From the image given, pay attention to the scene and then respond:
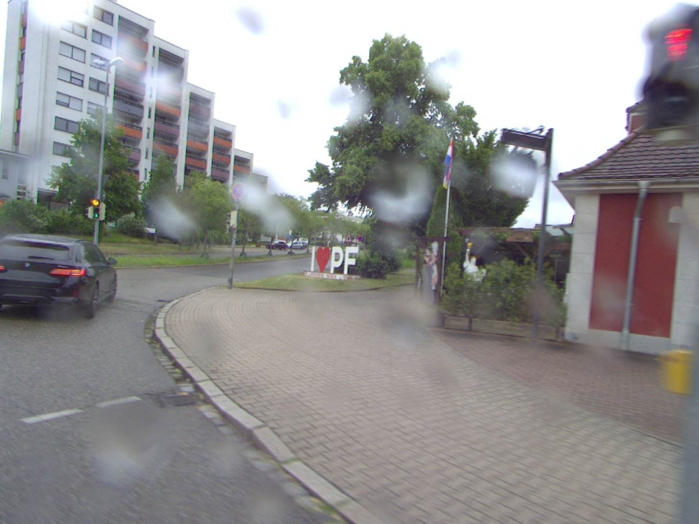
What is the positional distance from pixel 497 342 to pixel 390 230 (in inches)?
919

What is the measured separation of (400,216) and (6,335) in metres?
24.1

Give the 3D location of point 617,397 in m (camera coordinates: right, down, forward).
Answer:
(3.43, 1.66, 5.92)

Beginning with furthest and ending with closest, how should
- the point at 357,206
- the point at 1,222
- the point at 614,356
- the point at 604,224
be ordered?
the point at 1,222 → the point at 357,206 → the point at 604,224 → the point at 614,356

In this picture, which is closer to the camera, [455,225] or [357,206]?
[455,225]

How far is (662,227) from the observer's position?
9193mm

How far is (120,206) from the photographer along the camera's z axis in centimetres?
4036

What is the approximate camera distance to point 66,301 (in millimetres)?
8526

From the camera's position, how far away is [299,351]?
777 centimetres

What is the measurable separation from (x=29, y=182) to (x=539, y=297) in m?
58.4

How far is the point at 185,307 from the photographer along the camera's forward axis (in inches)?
500

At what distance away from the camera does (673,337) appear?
8943 mm

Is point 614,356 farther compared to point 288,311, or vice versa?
point 288,311

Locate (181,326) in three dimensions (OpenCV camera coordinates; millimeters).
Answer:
(-3342, 1243, 9544)

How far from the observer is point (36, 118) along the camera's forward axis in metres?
52.3

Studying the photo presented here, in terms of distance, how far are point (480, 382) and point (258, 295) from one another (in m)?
12.1

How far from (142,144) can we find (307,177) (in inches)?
1486

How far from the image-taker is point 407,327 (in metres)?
11.0

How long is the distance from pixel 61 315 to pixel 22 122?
58.6m

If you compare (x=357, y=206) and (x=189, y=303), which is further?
(x=357, y=206)

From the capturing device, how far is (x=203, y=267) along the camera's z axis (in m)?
32.9

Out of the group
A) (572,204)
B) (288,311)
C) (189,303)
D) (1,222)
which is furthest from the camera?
(1,222)

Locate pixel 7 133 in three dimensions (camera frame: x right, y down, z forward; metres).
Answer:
(-40.42, -14.58, 58.40)
